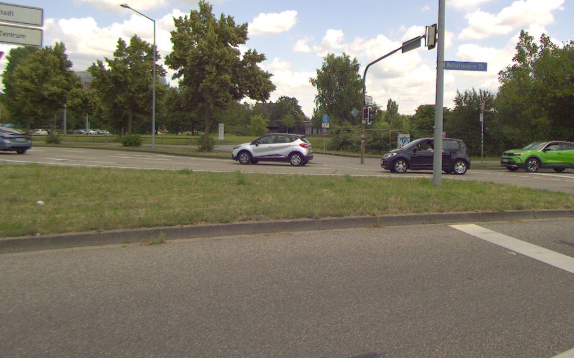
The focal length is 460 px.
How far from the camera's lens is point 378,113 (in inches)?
2341

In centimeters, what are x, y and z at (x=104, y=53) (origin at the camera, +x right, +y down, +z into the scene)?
(-1525, -1010, 3807)

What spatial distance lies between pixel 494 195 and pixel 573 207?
57.5 inches

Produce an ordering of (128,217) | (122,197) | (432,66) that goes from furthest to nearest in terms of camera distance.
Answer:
(432,66) > (122,197) > (128,217)

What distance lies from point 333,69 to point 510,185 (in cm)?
4835

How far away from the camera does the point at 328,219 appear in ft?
22.8

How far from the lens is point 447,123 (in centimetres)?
3203

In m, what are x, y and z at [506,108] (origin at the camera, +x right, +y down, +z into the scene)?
(16.25, -4.99, 33.02)

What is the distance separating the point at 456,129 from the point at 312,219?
2812cm

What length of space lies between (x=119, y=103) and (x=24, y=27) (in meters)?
26.8

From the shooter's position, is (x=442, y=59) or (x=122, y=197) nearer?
(x=122, y=197)

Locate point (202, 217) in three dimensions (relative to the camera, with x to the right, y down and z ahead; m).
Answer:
(-1.16, 0.51, 6.39)

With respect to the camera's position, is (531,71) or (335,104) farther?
(335,104)

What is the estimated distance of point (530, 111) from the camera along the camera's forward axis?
30260 mm

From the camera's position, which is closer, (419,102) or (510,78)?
(510,78)

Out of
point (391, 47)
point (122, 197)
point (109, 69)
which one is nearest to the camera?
point (122, 197)

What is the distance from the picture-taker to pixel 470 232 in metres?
6.50

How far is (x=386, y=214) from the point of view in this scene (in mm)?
7354

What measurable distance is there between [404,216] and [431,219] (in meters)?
0.48

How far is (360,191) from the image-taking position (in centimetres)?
863

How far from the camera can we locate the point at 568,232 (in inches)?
263

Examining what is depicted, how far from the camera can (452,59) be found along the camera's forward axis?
34.3 ft

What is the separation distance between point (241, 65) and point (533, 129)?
20518mm
